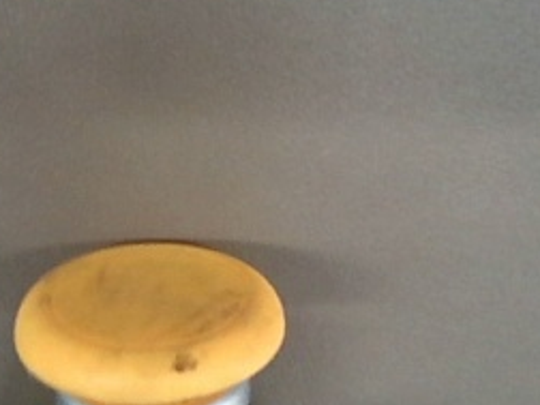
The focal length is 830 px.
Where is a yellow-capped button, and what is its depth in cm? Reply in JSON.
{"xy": [153, 324], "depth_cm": 11.6}
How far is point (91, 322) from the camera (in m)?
0.117
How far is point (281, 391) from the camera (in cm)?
14.7
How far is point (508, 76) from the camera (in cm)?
12.6
